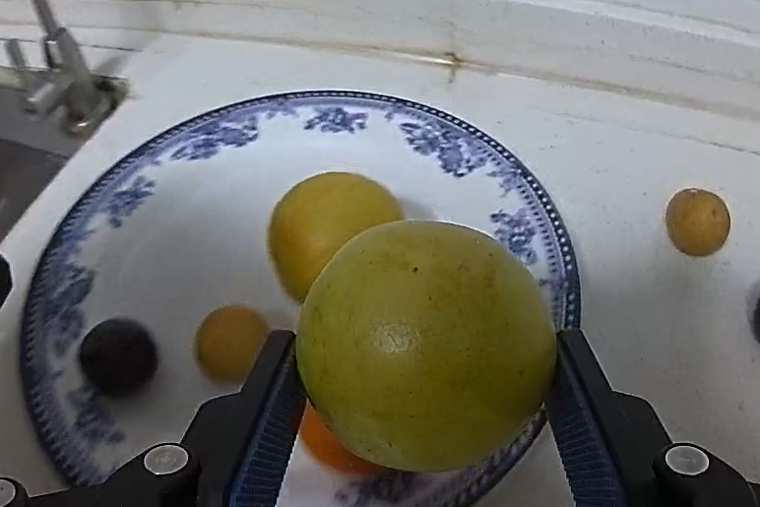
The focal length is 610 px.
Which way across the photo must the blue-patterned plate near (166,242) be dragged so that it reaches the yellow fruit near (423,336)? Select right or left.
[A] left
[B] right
[B]

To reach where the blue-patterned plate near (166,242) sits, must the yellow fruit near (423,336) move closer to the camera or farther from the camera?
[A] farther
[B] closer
[A]

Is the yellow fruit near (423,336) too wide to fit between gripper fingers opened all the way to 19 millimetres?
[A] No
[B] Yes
[B]

